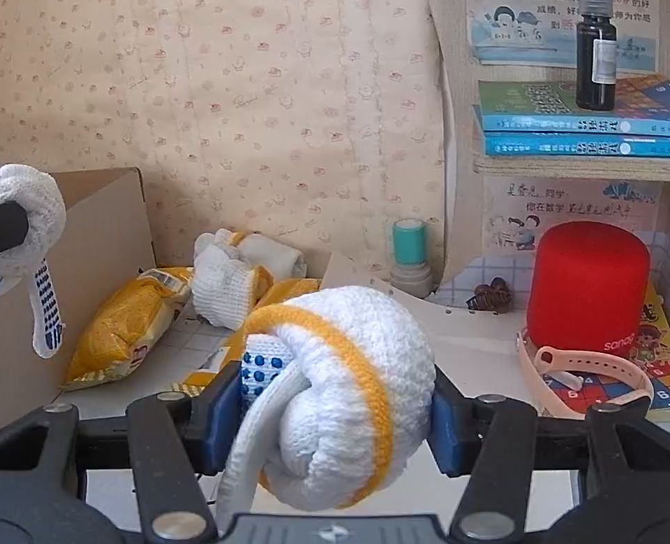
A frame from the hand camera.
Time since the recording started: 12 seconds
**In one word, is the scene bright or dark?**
Bright

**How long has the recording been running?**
12 seconds

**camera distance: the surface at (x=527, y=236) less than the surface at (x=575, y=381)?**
nope

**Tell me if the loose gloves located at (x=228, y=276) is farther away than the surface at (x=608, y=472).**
yep

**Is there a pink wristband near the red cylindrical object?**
Yes, a pink band sits just in front of it.

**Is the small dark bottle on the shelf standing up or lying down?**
It is standing upright on top of the books.

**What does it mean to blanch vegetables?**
Boil them briefly, then cool in ice water.

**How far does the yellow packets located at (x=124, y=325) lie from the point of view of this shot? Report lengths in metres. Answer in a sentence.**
From the lens, the yellow packets located at (x=124, y=325) is about 0.335m away.

